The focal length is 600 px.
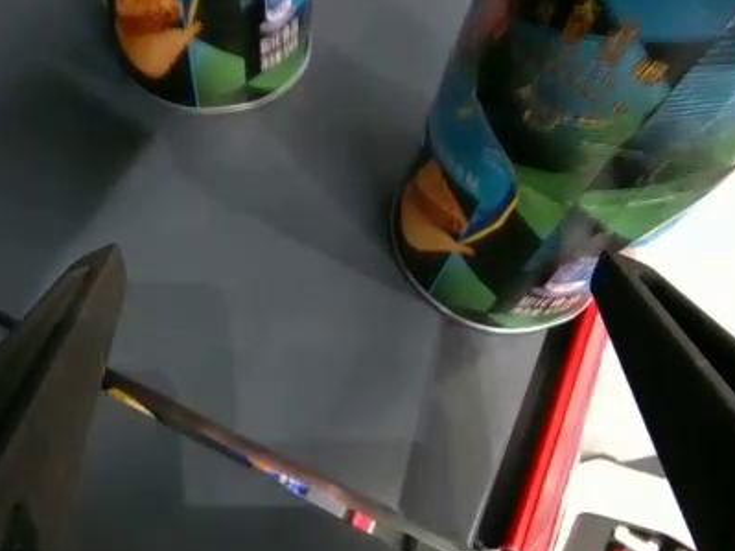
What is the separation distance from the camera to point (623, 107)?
10.0 centimetres

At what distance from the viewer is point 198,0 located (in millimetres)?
163

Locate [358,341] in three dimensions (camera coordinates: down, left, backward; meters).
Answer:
(0.019, 0.003, -0.169)

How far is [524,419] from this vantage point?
16.9cm

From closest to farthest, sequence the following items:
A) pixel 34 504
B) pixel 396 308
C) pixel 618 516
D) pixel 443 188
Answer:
1. pixel 34 504
2. pixel 443 188
3. pixel 396 308
4. pixel 618 516

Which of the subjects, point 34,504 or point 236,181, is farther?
point 236,181

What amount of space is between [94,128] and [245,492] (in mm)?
124

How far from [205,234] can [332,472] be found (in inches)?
3.06

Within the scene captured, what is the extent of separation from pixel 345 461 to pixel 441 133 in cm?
8.4

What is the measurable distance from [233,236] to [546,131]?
9.9 centimetres

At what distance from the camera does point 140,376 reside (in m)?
0.158

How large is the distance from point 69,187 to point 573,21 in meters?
0.149

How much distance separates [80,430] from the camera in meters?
0.097

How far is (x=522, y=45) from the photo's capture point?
105mm

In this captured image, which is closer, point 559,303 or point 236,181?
point 559,303

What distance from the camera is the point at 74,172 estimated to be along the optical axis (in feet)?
0.600

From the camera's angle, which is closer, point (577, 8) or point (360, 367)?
point (577, 8)

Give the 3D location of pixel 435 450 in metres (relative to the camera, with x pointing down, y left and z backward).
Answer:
(0.046, -0.017, -0.159)

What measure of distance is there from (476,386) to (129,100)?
14.2 centimetres

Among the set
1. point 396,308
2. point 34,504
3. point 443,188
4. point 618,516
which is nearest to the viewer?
point 34,504

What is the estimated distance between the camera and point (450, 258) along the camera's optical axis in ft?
0.522

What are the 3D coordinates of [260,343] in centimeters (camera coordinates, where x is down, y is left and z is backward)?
(1.9, 3.0, -16.6)

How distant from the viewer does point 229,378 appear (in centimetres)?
16.1
